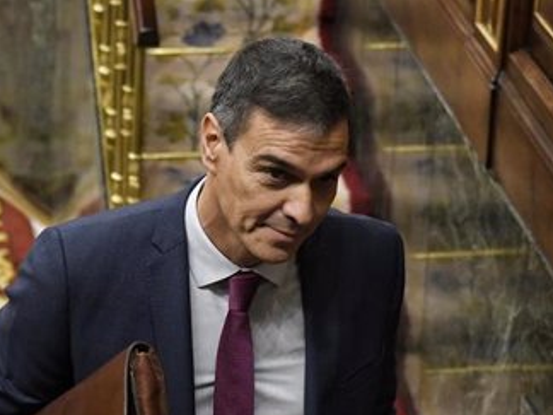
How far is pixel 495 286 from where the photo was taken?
18.1 ft

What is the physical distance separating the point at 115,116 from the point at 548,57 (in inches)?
75.0

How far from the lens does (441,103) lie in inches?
232

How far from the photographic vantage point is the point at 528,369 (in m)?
5.29

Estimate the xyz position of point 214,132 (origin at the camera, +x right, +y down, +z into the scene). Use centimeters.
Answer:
(-9, -11, 343)

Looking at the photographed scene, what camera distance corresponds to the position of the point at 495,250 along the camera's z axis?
18.1 ft

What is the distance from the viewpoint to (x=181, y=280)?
352 centimetres

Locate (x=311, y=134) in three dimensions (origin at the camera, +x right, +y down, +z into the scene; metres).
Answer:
(0.05, -0.10, 3.33)

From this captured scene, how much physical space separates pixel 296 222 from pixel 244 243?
0.10m

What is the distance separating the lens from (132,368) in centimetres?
334

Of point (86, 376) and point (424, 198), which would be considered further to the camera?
point (424, 198)

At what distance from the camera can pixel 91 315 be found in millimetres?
3522

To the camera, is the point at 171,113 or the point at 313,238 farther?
the point at 171,113

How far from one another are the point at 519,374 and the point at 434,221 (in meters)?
0.75

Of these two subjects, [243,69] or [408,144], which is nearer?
[243,69]

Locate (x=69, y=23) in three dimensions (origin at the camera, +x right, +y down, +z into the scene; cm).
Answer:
(-68, -60, 769)

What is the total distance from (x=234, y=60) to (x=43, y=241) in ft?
1.34

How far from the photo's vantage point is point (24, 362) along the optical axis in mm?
3546

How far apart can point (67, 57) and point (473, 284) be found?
246cm

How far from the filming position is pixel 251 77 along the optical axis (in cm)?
336

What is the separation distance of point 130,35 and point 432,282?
116cm
